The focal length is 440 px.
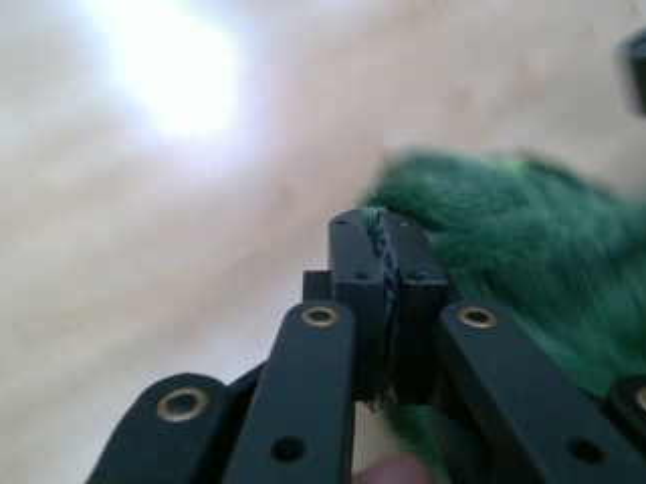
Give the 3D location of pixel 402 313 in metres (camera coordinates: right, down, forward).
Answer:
(0.016, 0.014, 0.085)

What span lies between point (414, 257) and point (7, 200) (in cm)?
19.7

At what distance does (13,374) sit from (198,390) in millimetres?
143

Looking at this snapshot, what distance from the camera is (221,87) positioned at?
9.27 inches

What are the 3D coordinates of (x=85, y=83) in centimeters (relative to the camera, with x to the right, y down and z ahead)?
(-13.0, -8.7, 23.9)

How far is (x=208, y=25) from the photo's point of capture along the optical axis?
26.3cm

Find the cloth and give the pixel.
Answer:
(588, 273)

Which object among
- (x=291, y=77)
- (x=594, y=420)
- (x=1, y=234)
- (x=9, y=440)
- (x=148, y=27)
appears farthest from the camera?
(x=148, y=27)

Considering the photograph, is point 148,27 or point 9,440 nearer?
point 9,440

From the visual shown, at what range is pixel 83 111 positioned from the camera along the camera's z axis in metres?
0.23

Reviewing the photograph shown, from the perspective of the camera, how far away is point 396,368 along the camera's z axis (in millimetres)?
88

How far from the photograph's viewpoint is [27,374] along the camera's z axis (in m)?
0.16

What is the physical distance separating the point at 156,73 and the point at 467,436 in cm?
24.1

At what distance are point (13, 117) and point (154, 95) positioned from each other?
72 millimetres

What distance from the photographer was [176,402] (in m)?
0.06

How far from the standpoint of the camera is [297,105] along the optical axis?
8.98 inches

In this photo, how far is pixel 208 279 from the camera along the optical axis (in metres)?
0.18

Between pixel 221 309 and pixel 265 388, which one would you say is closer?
pixel 265 388
